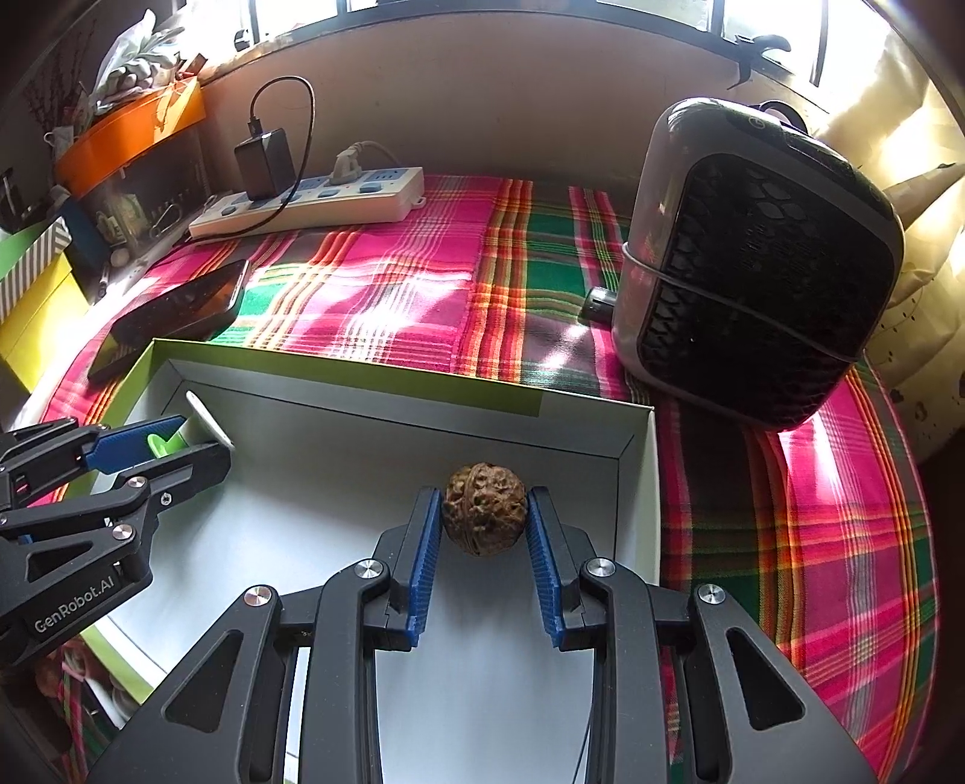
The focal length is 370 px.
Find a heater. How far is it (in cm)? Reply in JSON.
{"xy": [760, 265], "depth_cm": 9.3}
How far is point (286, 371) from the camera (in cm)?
13.8
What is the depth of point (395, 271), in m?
0.221
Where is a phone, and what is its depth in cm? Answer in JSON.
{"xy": [176, 306], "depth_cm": 20.2}
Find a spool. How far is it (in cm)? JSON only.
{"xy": [182, 436], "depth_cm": 11.9}
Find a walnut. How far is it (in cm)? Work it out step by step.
Pixel: (484, 509)
Edges: (484, 462), (484, 555)
Size in pixels = 555 - 462 = 93 px
Actual size ≈ 2.9 cm
Depth = focal length × actual size / size in pixels = 370 × 2.9 / 93 = 11.5 cm
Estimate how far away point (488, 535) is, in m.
0.106
